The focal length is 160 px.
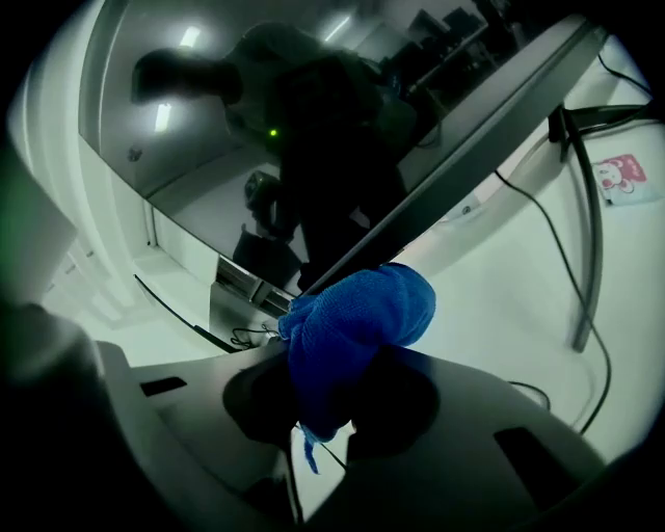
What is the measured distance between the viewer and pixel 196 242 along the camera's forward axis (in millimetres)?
705

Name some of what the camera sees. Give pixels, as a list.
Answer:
- cloth [347, 334]

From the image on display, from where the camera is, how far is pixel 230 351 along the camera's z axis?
1.137 ft

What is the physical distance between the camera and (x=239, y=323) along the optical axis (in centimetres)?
43.8
